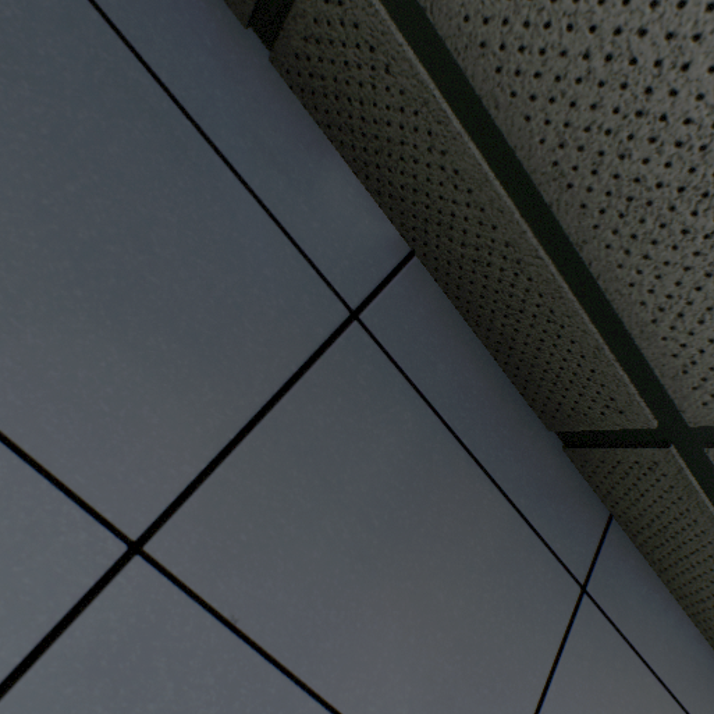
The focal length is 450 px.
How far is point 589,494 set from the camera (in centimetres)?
106

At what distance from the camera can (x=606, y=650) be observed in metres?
1.00

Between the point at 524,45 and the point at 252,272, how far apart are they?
0.47 metres

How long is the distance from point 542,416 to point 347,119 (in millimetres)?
732

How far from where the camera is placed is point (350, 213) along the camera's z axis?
0.84 meters

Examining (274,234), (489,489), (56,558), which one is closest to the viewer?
(56,558)

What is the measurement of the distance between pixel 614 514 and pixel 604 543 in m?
0.08

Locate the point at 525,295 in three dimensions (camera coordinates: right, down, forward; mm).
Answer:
(304, -109, 812)

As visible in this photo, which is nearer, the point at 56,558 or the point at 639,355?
the point at 56,558

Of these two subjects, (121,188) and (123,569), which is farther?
(121,188)

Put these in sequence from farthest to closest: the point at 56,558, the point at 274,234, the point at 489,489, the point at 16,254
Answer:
1. the point at 489,489
2. the point at 274,234
3. the point at 16,254
4. the point at 56,558

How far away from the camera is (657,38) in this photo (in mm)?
491

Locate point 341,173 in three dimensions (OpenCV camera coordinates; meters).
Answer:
(-0.03, -0.34, 0.84)

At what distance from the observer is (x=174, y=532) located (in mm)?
588

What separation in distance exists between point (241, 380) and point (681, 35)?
661 mm

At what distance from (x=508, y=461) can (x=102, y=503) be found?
0.75 meters

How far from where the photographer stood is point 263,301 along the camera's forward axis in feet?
2.35

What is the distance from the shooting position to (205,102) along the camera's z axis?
724 mm

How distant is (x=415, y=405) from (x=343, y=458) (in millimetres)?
183

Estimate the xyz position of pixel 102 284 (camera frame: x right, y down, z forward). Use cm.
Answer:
(-34, -10, 60)

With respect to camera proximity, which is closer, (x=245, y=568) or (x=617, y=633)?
(x=245, y=568)

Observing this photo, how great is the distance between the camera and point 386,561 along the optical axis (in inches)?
29.4

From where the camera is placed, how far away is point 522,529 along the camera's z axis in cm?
93
